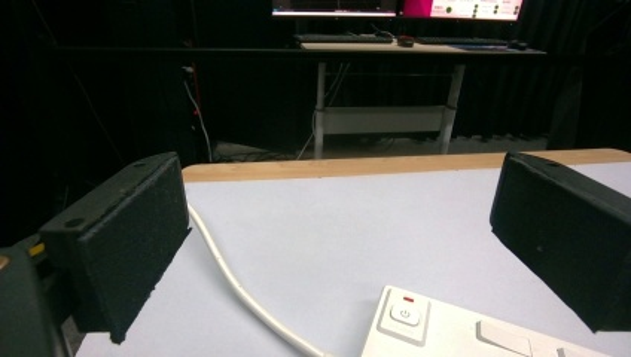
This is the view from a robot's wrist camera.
Q1. Could you estimate how far the surface at (x=459, y=61) is from the camera? Give it in centimetres.
A1. The surface at (x=459, y=61) sits about 120cm away.

Q2. Where along the depth axis is the surface at (x=298, y=125), counting from the camera? Give it in centimetres.
A2. It's roughly 211cm from the lens.

Q3. The surface at (x=332, y=267) is how far from the camera? Give it in centimetres.
A3. Approximately 29cm.

Q4. Is the surface at (x=197, y=40) nearer the camera than the surface at (x=426, y=213) is? True or false?
A4. False.

Q5. Estimate depth: the surface at (x=304, y=265). Give it in centimetres.
A5. The depth is 29cm.

